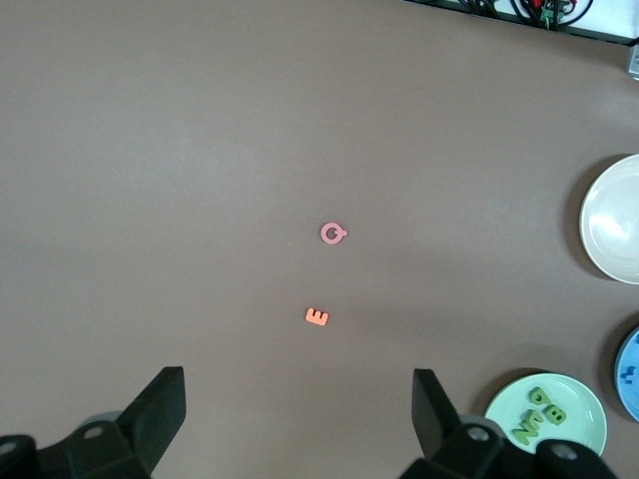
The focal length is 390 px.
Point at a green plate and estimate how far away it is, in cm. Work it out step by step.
Position in the image: (581, 435)
Endpoints: (486, 410), (605, 415)
Span in the image = √((605 − 486)² + (415 − 410)²) = 119 px
Actual span ≈ 18.6 cm
Depth = focal length × actual span ÷ span in the image = 390 × 18.6 ÷ 119 = 61.0 cm
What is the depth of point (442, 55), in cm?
57.1
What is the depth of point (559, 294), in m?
0.609
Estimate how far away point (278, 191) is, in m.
0.588
